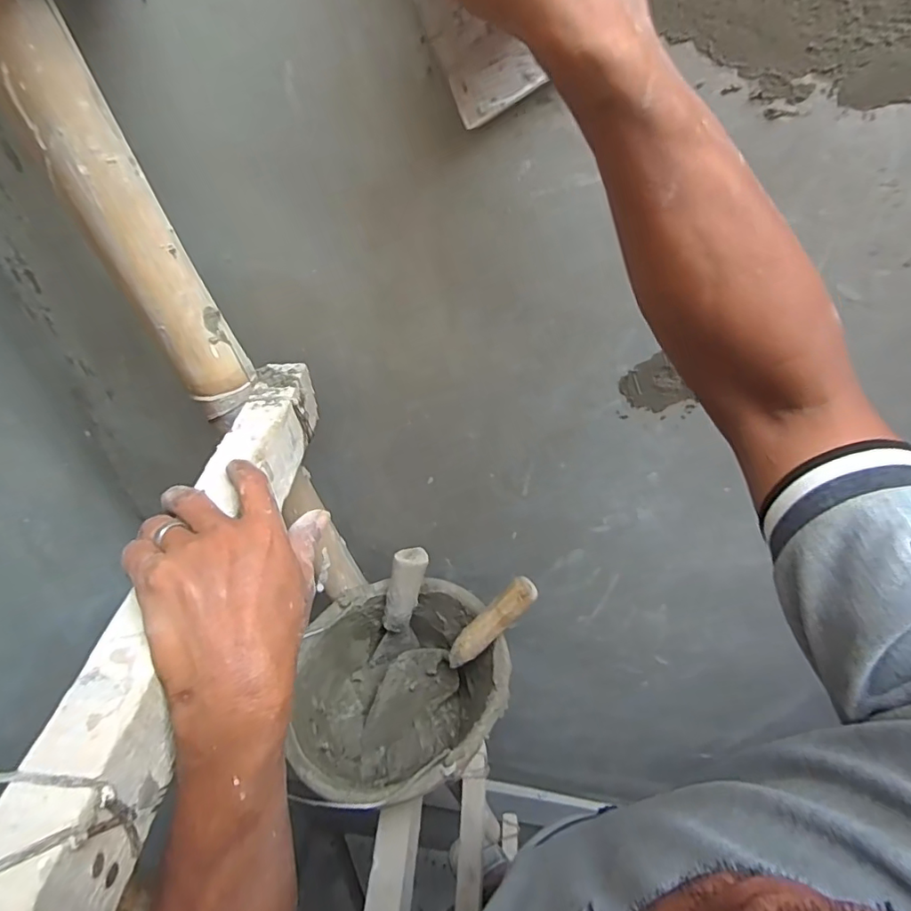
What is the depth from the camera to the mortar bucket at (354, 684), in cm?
59.0
